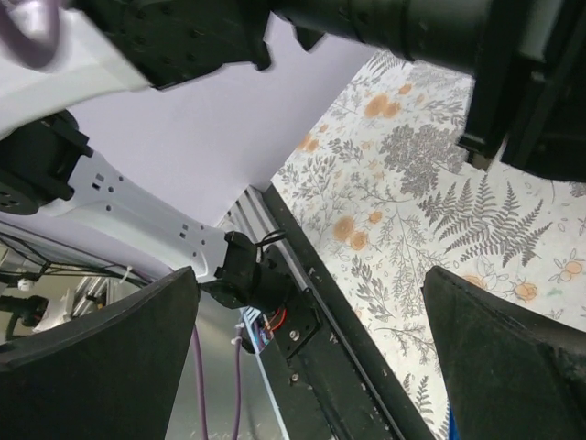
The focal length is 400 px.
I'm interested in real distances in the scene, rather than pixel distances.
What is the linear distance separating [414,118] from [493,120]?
443mm

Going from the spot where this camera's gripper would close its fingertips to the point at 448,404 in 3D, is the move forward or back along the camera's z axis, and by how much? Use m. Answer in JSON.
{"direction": "forward", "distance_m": 0.211}

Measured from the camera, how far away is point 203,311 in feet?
2.466

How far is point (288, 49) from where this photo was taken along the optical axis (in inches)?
28.50

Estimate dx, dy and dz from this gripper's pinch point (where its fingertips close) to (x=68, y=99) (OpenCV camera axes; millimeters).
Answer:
(-143, -93, 98)

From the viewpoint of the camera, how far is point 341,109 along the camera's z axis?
0.717 metres

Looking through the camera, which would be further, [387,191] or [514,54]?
[387,191]

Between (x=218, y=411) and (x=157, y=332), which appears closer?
(x=157, y=332)

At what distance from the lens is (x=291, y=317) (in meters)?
0.558

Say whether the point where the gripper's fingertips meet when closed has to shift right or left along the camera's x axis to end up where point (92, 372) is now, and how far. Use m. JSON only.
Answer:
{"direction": "left", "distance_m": 0.046}

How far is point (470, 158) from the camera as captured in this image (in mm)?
159

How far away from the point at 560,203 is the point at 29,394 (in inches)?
16.74

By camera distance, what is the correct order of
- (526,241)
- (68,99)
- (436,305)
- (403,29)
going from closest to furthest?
(436,305), (403,29), (68,99), (526,241)

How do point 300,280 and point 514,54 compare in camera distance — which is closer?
point 514,54

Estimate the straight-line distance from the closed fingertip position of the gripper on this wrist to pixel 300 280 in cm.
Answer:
44.0

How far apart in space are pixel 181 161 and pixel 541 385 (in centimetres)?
75.8

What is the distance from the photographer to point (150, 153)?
73.9 cm

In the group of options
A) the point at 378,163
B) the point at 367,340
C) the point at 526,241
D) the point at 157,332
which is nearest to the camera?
the point at 157,332

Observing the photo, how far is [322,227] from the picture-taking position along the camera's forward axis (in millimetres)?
608

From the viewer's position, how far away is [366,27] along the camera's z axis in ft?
0.531

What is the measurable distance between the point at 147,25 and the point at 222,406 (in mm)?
555

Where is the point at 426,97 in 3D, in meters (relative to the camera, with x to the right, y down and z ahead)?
(0.194, -0.178, 0.567)

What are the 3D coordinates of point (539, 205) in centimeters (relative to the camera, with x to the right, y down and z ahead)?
(24.4, -1.4, 37.8)

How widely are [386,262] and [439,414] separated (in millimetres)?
182

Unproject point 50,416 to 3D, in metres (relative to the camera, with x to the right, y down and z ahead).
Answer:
(-0.040, 0.033, 0.067)

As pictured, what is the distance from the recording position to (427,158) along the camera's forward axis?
1.687 ft

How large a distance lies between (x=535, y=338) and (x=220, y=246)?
1.435 feet
